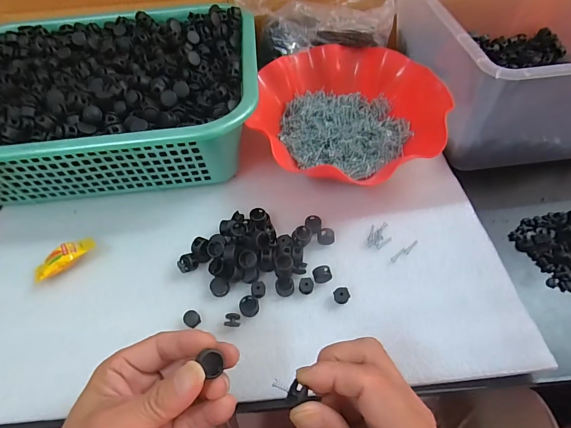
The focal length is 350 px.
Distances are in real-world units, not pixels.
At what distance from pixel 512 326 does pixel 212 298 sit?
255 millimetres

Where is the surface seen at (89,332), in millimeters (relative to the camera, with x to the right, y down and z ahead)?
(-178, 107, 317)

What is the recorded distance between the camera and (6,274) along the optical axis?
34.3cm

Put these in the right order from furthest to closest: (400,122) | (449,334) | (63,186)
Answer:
(400,122) → (63,186) → (449,334)

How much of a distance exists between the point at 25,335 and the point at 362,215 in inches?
13.16

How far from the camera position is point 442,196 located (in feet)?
1.223

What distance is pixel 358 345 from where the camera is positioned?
21.5 cm

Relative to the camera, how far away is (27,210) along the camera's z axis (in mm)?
388

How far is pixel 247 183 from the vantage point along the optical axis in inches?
15.89

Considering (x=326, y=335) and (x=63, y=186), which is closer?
(x=326, y=335)

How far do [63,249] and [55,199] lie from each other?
0.278 feet

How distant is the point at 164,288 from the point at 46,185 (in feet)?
0.579

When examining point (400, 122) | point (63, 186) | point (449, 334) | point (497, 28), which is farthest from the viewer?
point (497, 28)

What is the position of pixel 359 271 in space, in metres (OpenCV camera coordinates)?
(0.070, 0.054, 0.332)

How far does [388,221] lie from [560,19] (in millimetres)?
448

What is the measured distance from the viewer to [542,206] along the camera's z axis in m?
0.374

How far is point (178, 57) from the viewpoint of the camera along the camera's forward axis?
1.393ft

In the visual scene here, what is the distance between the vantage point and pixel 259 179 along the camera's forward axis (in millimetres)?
404

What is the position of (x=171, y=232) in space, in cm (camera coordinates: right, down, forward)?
(-12.1, 2.0, 37.1)

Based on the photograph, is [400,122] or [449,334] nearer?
[449,334]

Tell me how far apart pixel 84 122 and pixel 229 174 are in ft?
0.500

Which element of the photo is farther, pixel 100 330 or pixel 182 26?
pixel 182 26

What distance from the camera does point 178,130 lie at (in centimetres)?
31.8
